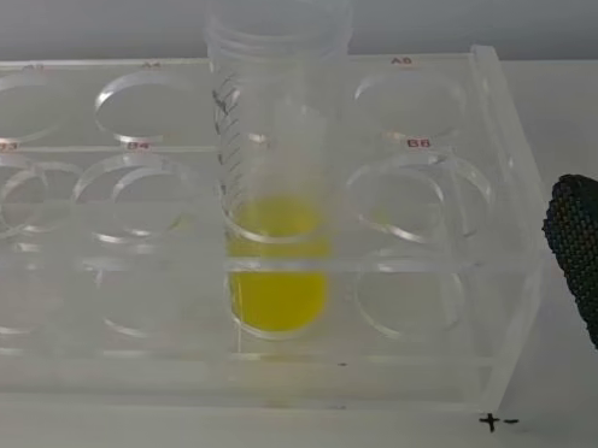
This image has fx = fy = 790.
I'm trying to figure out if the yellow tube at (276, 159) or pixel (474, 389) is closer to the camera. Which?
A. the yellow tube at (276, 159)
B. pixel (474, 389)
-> A
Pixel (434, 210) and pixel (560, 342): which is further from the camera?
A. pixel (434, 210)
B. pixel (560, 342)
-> B
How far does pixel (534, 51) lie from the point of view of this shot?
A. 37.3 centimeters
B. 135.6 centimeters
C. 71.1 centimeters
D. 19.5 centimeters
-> A
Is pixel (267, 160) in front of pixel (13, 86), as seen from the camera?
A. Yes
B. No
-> A
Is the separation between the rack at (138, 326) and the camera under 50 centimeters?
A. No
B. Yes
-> B
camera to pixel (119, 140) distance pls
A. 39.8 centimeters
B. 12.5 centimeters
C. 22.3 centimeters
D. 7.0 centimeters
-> C
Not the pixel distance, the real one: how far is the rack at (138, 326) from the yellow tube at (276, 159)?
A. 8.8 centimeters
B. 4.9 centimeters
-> A
